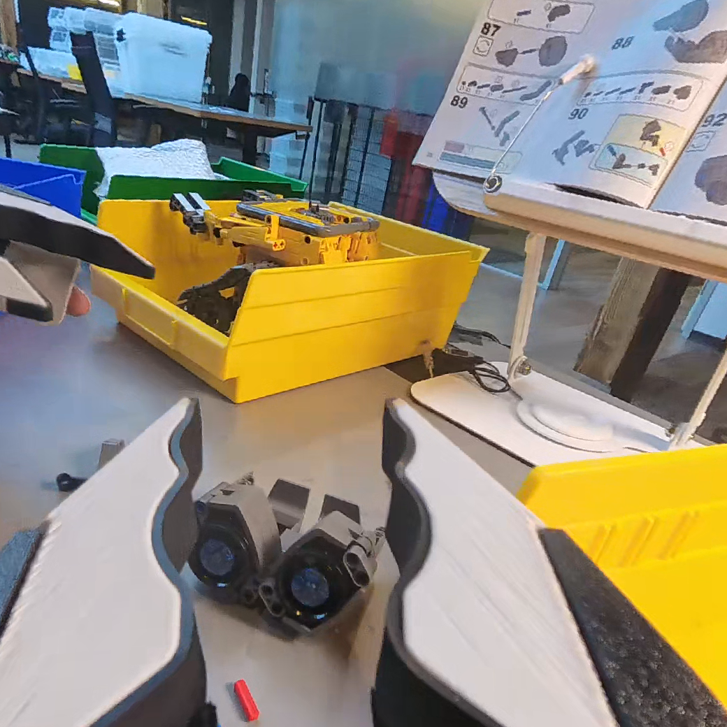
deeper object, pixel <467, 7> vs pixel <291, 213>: pixel <467, 7>
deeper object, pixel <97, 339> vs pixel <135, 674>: pixel <97, 339>
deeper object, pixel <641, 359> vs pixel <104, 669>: pixel <641, 359>
